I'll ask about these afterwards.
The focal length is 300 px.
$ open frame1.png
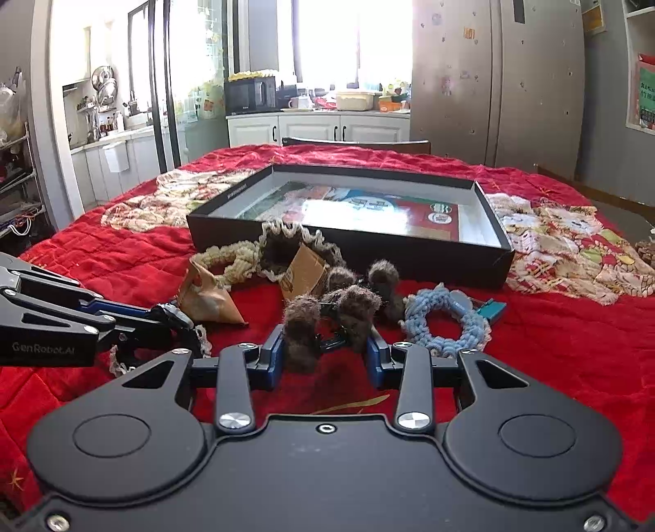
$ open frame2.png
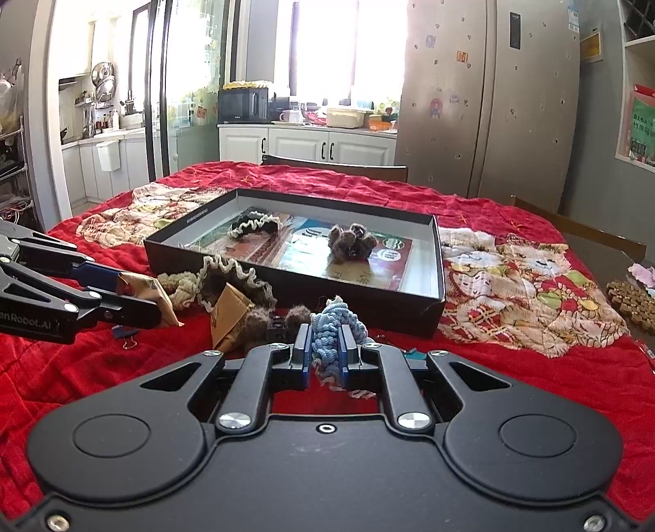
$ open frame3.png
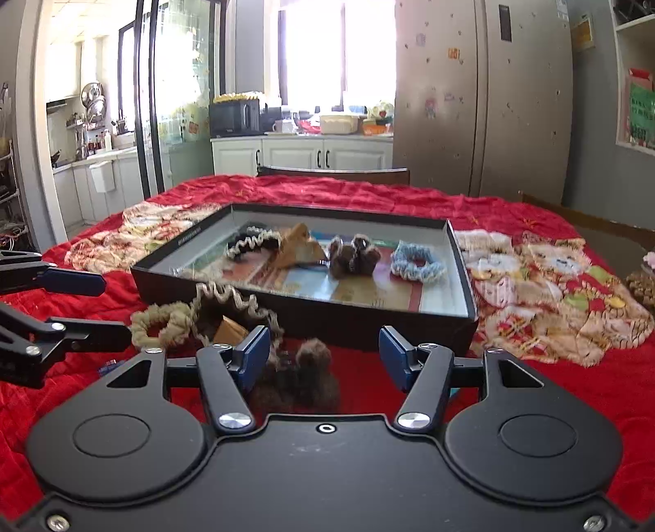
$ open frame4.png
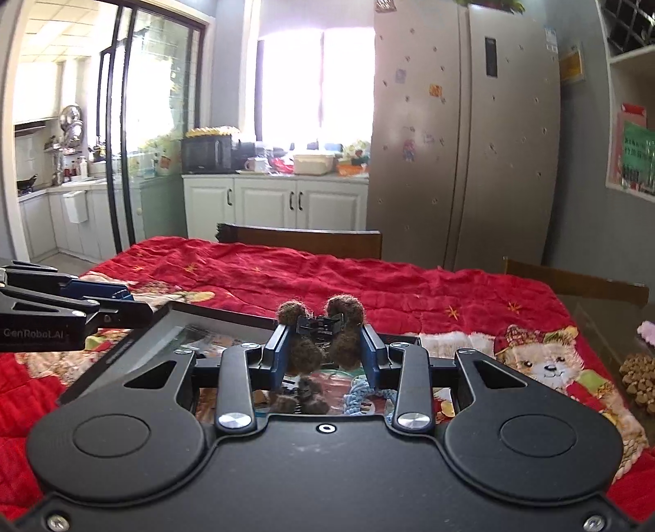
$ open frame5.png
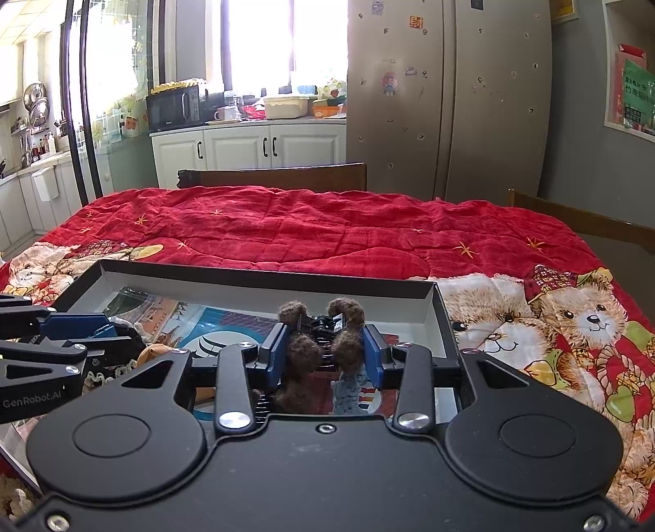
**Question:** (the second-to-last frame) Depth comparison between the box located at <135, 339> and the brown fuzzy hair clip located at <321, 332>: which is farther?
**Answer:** box

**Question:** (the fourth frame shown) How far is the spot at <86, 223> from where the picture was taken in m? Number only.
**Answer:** 2.235

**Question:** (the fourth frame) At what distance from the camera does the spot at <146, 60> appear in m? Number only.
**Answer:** 1.562

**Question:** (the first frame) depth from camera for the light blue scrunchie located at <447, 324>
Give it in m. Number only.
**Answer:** 0.205

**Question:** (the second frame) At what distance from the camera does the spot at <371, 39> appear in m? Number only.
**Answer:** 1.851

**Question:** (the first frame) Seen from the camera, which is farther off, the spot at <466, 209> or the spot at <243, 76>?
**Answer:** spot at <243, 76>

